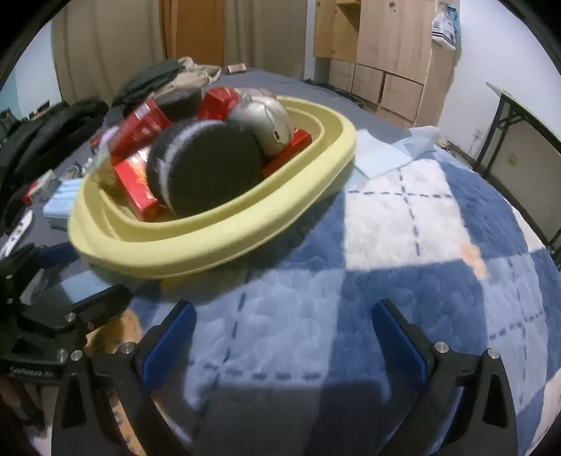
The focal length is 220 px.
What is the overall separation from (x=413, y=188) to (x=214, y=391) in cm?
21.9

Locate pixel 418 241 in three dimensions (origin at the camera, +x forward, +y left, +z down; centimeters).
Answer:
(14.1, -10.2, -0.1)

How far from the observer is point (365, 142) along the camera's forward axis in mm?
230

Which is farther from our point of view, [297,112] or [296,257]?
[297,112]

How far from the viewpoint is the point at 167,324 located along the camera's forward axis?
0.084 metres

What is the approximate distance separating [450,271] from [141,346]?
0.185 m

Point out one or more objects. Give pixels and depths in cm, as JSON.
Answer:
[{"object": "blue blanket", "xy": [404, 246], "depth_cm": 14.0}, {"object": "metal kettle", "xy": [263, 119], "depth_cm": 15.8}]

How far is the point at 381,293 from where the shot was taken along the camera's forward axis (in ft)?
0.396

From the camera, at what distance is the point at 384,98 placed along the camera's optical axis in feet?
4.567

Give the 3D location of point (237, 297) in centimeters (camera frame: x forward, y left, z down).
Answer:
(12.5, 2.6, 3.2)

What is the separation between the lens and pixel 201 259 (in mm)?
102

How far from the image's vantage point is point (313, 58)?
1.687 metres

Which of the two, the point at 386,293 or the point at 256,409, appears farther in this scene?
the point at 386,293

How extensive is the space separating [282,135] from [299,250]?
0.325 feet

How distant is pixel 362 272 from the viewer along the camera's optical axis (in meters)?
0.132

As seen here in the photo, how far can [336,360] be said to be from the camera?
0.328ft

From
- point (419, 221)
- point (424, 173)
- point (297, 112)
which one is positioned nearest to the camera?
point (419, 221)

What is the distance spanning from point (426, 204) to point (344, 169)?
8.4 centimetres
